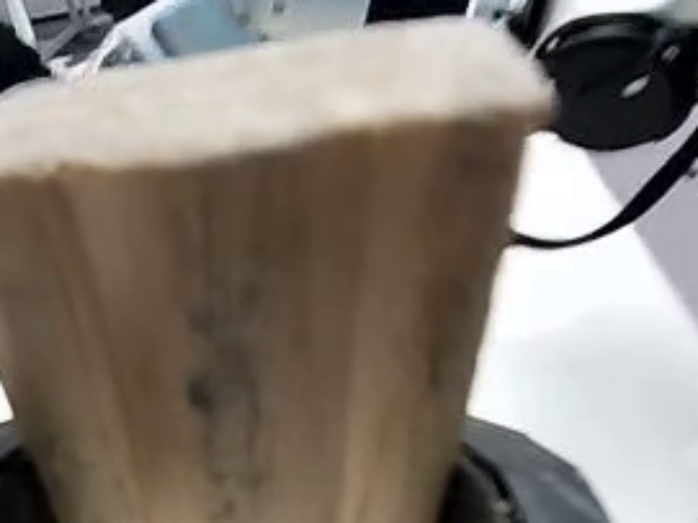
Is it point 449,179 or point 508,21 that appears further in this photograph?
point 508,21

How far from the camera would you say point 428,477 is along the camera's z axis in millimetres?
75

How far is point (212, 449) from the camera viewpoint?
0.218 feet

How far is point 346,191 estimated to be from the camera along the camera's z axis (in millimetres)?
58

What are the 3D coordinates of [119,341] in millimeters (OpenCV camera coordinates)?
(-18, 6, 61)

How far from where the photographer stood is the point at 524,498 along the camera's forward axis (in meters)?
0.07

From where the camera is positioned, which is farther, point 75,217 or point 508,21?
point 508,21

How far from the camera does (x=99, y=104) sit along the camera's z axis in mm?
62

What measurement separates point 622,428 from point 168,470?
313 mm

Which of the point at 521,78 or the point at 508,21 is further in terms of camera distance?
the point at 508,21

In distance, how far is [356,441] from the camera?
0.07 meters

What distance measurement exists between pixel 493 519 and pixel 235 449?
0.077 feet

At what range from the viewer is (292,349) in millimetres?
63

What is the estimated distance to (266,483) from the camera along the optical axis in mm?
69

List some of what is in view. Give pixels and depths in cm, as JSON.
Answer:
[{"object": "leg", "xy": [238, 454], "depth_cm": 6.7}]

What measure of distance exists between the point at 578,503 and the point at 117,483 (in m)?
0.04

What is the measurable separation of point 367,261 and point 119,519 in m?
0.04

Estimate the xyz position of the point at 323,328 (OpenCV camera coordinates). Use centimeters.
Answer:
(-0.2, 0.5, 6.2)
